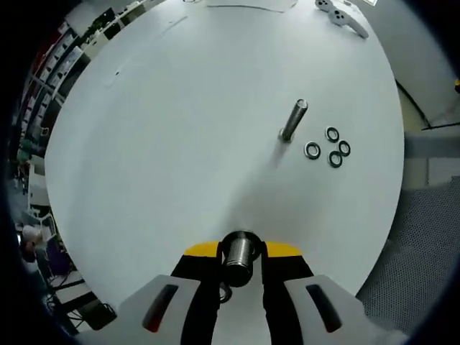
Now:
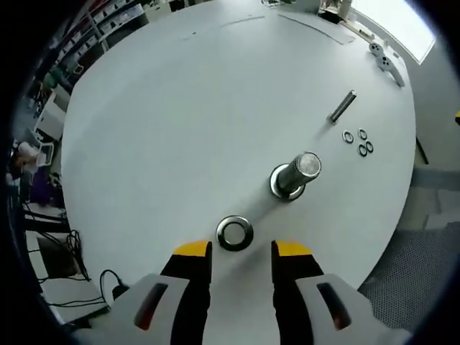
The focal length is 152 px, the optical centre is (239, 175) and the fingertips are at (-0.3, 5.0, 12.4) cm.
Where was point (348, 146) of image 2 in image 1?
[315, 162]
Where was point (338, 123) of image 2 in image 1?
[294, 140]
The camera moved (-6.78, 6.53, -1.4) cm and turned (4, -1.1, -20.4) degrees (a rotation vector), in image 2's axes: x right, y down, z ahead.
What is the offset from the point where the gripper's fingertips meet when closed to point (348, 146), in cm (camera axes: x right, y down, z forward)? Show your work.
Same point in image 1: (315, 162)
Lens distortion: too large to triangulate
Estimated depth ≈ 16.0 cm
Right of the camera ≈ 14.2 cm
Down from the camera ≈ -3.7 cm
Offset = (right, down, depth) - fingertips = (14.2, -3.7, 16.0) - (-0.3, 5.0, 12.4) = (14.5, -8.7, 3.6) cm
If I closed now, would that point be between the fingertips? no
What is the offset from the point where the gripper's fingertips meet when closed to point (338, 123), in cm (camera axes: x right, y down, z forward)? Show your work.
Same point in image 1: (294, 140)
Lens distortion: too large to triangulate
Estimated depth ≈ 16.9 cm
Right of the camera ≈ 13.6 cm
Down from the camera ≈ -7.0 cm
Offset = (right, down, depth) - fingertips = (13.6, -7.0, 16.9) - (-0.3, 5.0, 12.4) = (13.9, -12.0, 4.5) cm
If I closed now, would that point be between the fingertips? no
